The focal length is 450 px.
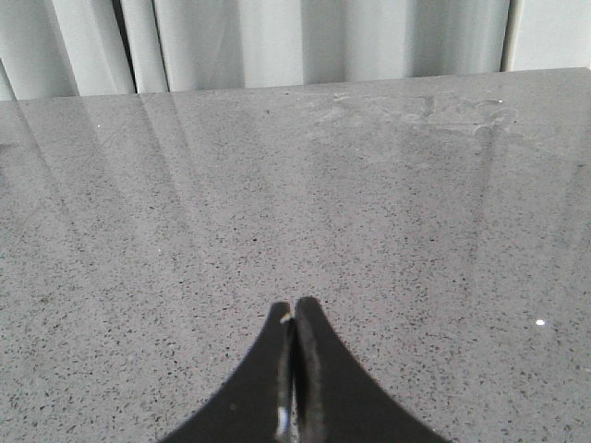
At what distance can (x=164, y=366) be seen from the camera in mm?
289

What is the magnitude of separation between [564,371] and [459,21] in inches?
22.12

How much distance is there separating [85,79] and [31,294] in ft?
1.687

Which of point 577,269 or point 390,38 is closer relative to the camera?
point 577,269

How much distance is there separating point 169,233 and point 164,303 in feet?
0.301

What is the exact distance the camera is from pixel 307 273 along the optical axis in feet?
1.150

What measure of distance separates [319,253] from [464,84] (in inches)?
17.09

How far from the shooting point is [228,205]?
1.455ft

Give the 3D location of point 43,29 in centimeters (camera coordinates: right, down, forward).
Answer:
(-40.0, -29.3, 73.8)

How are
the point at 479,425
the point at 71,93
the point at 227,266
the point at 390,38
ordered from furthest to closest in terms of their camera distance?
the point at 71,93, the point at 390,38, the point at 227,266, the point at 479,425

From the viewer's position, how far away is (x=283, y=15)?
67.9 cm

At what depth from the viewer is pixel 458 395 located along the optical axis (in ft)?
0.837

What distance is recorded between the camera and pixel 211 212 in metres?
0.435

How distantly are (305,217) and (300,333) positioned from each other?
321mm

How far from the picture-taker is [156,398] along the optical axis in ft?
0.886

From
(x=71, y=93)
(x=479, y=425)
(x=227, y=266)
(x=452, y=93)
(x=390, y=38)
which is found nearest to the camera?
(x=479, y=425)

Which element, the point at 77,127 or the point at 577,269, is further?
the point at 77,127

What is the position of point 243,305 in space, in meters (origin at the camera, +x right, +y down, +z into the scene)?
(-0.035, 0.068, 0.327)

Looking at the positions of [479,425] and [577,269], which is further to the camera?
[577,269]

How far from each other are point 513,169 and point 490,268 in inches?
6.33

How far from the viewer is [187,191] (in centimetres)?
47.3

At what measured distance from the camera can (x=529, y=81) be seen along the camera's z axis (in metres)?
0.649

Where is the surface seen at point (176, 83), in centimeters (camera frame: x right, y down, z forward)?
(-18.9, -20.8, 74.6)
